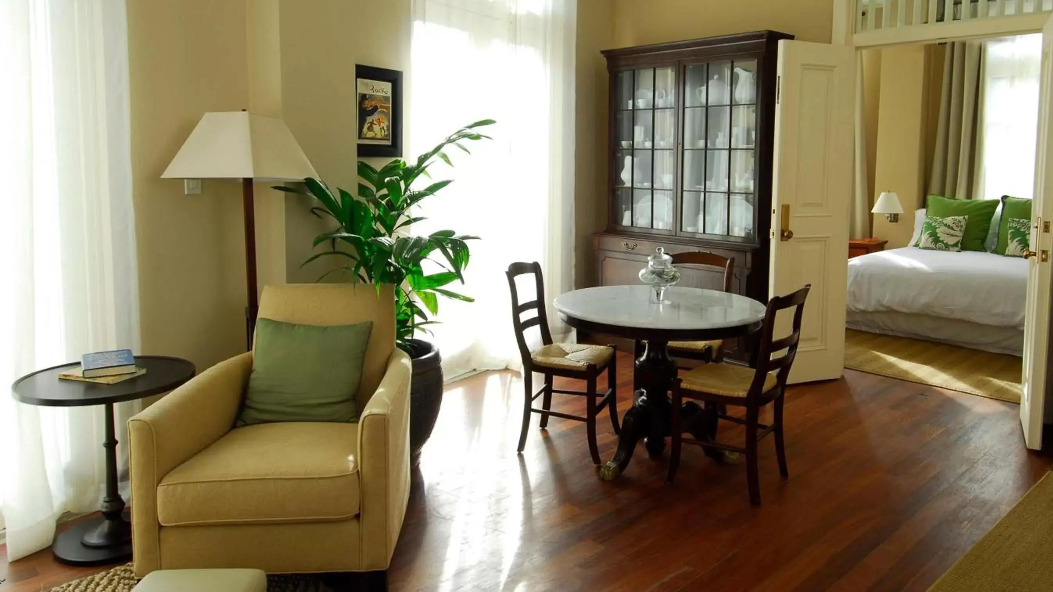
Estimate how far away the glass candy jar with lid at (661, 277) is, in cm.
347.9
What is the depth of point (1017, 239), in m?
6.188
